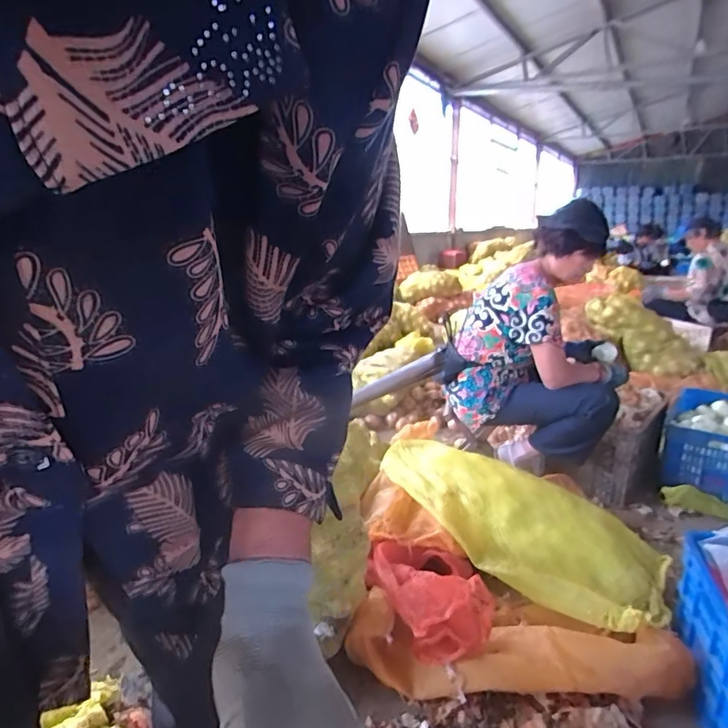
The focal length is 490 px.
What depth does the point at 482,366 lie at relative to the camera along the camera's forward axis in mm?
1612

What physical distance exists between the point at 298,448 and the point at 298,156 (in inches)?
7.82

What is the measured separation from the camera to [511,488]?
1347mm

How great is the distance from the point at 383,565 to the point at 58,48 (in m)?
1.186

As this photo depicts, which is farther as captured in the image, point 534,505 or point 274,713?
point 534,505

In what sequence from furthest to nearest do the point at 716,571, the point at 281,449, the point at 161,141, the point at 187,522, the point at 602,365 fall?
1. the point at 602,365
2. the point at 716,571
3. the point at 187,522
4. the point at 281,449
5. the point at 161,141

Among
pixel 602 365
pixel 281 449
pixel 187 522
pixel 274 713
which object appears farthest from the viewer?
pixel 602 365

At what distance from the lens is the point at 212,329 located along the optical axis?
0.640 feet

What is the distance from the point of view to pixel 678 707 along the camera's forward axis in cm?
98.2

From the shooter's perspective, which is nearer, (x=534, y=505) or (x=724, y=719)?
(x=724, y=719)

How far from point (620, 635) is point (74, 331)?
115.7cm

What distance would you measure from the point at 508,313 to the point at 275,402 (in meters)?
1.330

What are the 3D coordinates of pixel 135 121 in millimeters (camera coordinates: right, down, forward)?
(-57, -60, 122)

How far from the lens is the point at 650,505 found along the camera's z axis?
1647mm

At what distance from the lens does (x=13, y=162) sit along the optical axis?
0.109m

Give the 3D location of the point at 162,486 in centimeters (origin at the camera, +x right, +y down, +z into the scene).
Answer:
(-13.9, 8.4, 33.9)

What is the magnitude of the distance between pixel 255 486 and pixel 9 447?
0.573 ft

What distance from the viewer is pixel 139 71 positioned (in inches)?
4.78

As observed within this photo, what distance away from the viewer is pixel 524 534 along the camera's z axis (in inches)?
48.95

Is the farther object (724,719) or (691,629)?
(691,629)

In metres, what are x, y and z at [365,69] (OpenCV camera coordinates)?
(0.000, -0.101, 0.168)

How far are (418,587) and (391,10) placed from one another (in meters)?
1.110

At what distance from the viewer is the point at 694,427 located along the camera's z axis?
5.527 ft
